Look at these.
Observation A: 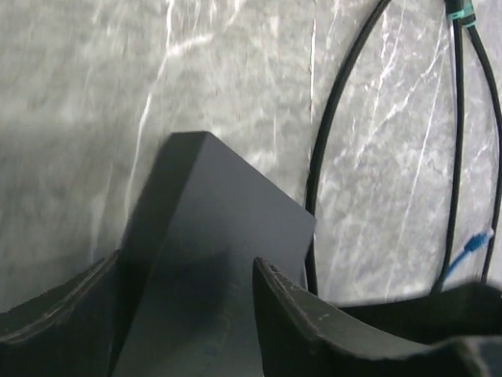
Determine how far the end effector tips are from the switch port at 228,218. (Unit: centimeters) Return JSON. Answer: {"value_cm": 3.2}
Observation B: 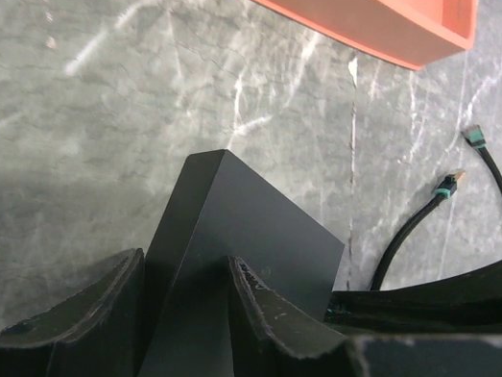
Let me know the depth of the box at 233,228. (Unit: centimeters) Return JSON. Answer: {"value_cm": 15.3}
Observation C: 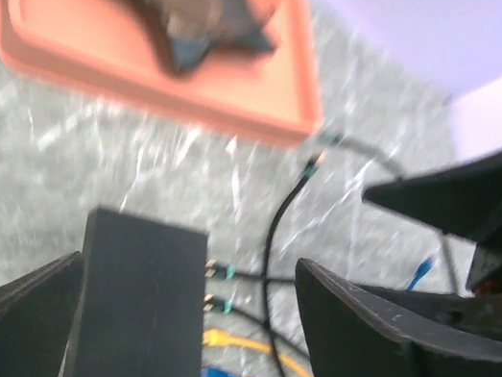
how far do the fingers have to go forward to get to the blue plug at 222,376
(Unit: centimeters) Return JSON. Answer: {"value_cm": 1.7}
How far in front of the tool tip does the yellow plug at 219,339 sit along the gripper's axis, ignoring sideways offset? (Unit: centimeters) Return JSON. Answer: {"value_cm": 4.3}
